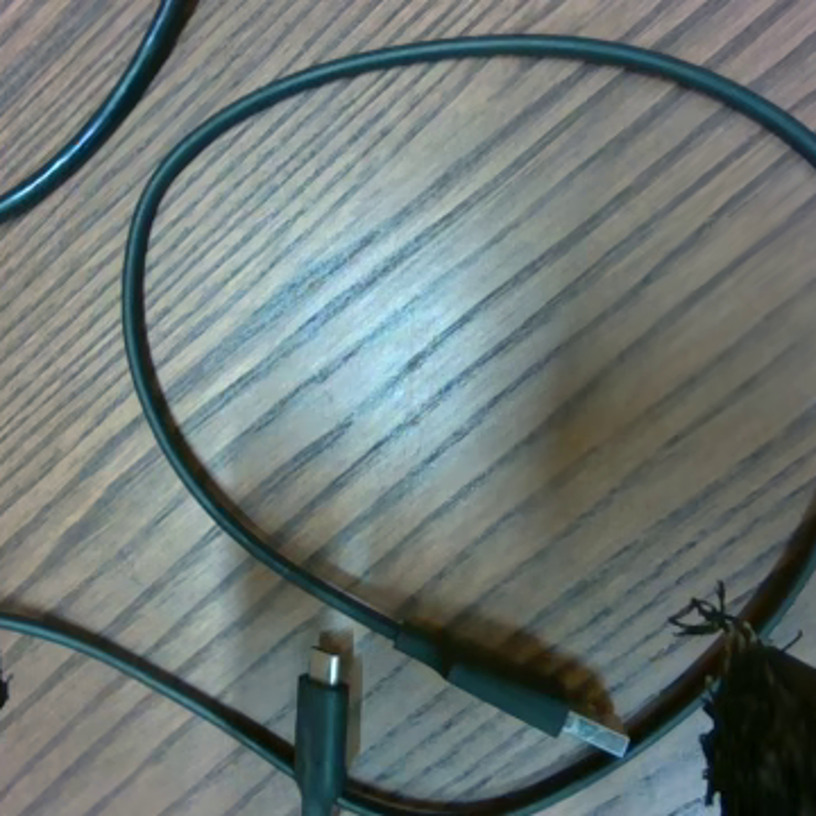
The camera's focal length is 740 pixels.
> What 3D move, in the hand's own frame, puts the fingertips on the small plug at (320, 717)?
left 0.9 centimetres, down 5.2 centimetres and forward 4.0 centimetres
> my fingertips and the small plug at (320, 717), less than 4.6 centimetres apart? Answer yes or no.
no
